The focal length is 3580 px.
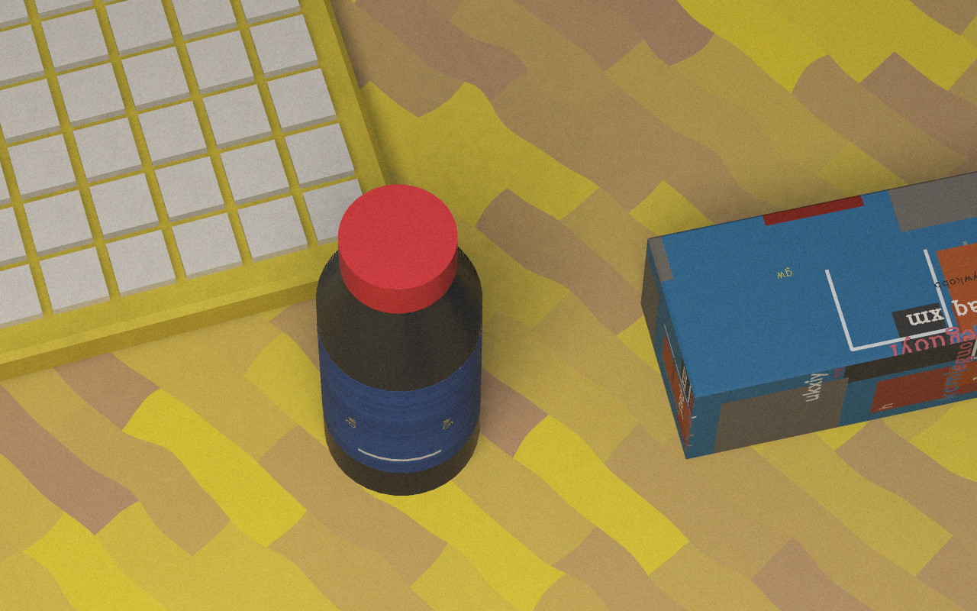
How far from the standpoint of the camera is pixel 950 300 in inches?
38.06

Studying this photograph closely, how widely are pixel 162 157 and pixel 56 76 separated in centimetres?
4.3

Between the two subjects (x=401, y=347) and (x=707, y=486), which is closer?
(x=401, y=347)

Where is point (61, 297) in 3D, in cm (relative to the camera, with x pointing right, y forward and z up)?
(-11.8, 99.0, 0.2)

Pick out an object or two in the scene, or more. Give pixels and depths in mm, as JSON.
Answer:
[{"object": "bottle", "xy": [400, 344], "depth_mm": 909}]

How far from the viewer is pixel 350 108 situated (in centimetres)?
102.3

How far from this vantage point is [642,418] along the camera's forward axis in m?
0.99

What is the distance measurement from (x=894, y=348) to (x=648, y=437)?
0.08m

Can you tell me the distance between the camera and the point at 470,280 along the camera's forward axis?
91.9 cm

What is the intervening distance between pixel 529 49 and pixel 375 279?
17.8 centimetres

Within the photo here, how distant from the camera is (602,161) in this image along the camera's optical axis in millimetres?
1032

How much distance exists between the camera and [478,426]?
0.98 metres

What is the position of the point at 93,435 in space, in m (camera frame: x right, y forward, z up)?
(-0.109, 0.989, -0.036)

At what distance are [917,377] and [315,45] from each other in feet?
0.66

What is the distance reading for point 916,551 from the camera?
3.202ft

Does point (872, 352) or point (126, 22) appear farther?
point (126, 22)

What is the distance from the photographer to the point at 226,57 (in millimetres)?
1027
